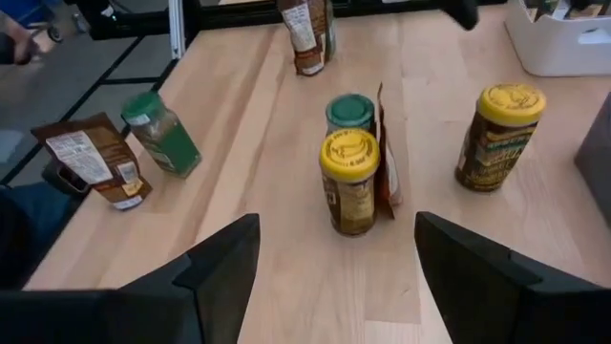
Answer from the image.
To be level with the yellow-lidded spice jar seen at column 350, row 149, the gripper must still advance 14.1 cm.
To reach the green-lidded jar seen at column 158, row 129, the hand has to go left.
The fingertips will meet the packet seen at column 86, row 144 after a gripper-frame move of 24.9 cm to the left, 3.2 cm down and 22.4 cm forward.
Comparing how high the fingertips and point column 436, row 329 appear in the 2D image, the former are higher.
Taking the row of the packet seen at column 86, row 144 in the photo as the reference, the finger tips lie below it.
